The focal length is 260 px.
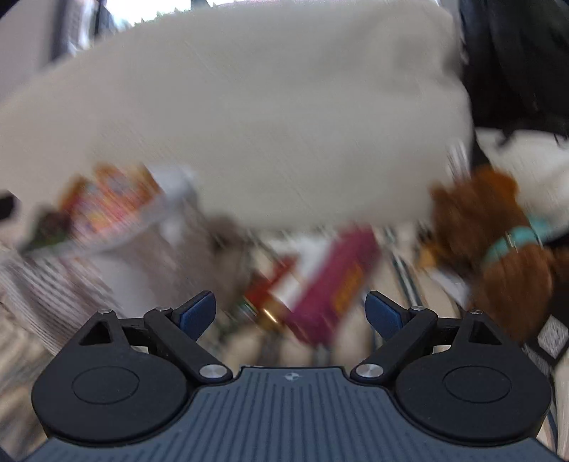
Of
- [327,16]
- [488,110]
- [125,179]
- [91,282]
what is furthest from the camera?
[488,110]

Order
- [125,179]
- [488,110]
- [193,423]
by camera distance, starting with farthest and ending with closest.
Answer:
1. [488,110]
2. [125,179]
3. [193,423]

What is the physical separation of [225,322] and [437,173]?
35.4 centimetres

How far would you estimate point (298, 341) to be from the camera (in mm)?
254

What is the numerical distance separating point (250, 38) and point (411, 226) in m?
0.388

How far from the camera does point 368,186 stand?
0.367 m

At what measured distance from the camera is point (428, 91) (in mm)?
333

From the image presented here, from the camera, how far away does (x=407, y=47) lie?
32.0cm

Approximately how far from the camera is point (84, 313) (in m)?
0.148

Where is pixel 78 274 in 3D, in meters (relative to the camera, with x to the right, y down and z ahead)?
(-0.138, 0.029, 0.130)

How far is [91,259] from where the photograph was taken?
0.412ft

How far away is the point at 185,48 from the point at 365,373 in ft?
1.601

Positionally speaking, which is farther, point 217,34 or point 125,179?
point 217,34

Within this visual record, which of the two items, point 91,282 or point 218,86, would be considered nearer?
point 91,282

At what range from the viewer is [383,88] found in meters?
0.339

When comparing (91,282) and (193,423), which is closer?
(193,423)

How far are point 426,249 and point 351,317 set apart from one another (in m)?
0.161

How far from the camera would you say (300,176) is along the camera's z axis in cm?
36.9

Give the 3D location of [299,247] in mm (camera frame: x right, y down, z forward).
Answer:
(11, 24, 362)

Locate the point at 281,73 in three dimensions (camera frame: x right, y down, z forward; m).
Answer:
(-0.015, -0.230, 0.347)

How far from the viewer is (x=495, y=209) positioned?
0.707 ft

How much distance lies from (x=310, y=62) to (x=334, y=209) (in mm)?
225

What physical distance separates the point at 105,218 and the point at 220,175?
0.229 m
